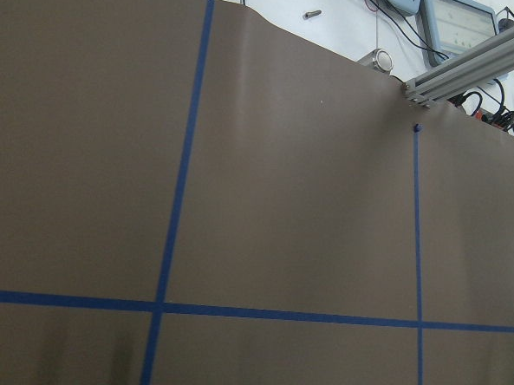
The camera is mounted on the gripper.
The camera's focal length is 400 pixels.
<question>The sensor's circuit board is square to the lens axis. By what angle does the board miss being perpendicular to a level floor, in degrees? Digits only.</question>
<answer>59</answer>
